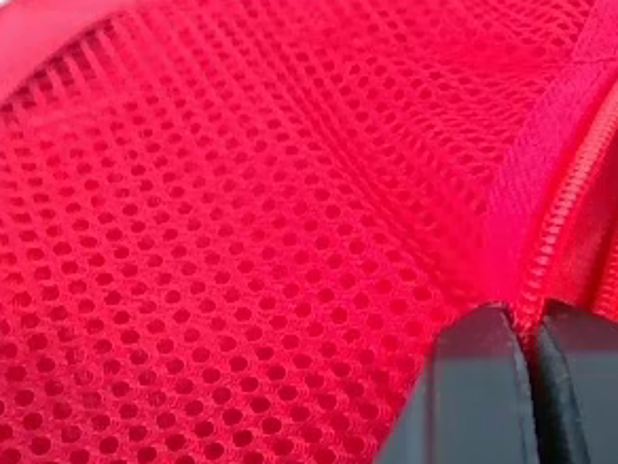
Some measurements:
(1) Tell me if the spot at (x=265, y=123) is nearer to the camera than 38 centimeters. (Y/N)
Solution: Y
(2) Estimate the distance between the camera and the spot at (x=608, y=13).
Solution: 15.6 centimeters
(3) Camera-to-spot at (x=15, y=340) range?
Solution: 13.3 centimeters
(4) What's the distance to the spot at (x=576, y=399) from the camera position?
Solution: 6.8 centimeters
